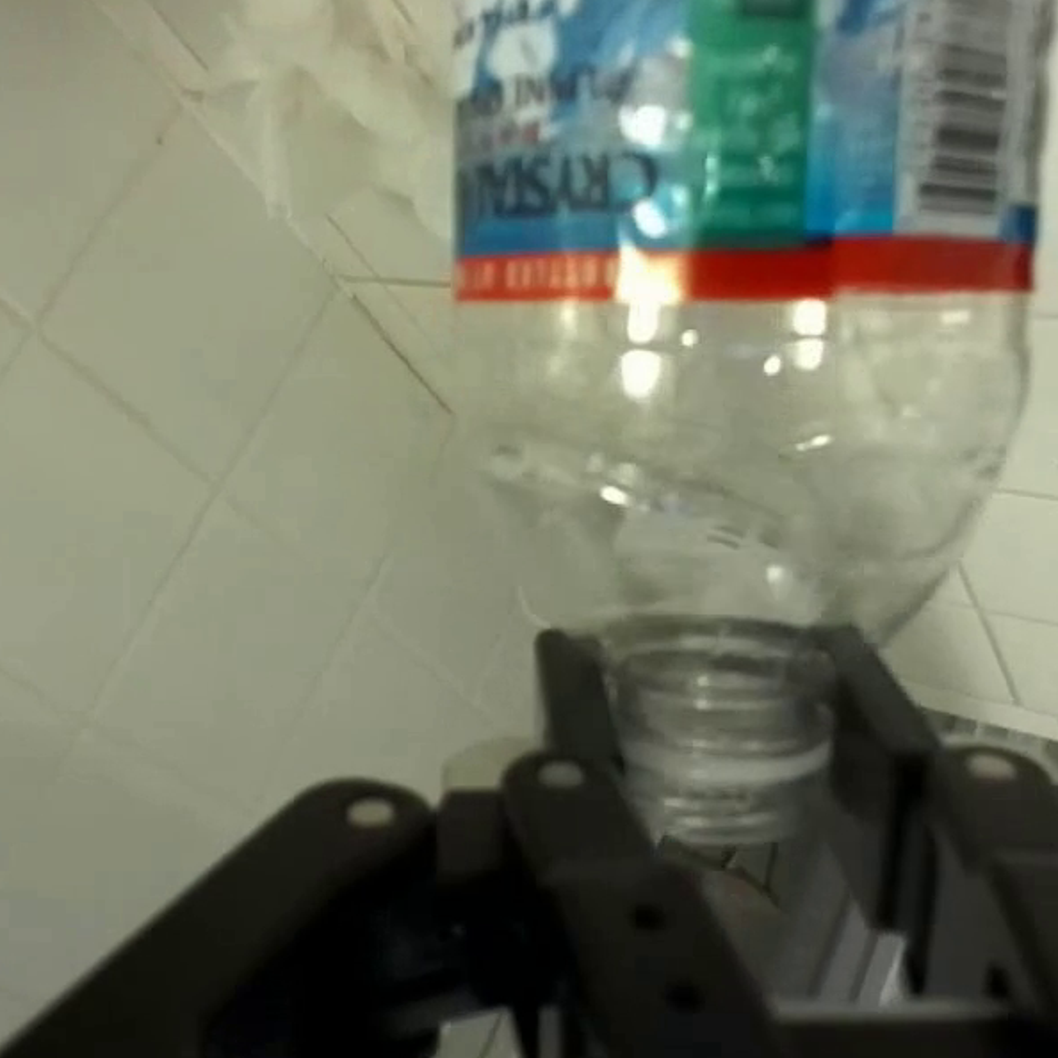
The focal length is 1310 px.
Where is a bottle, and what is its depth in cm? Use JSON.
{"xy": [745, 77], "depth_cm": 11.8}
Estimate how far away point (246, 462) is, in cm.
57.8
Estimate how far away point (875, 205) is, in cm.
12.3
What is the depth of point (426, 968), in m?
0.119
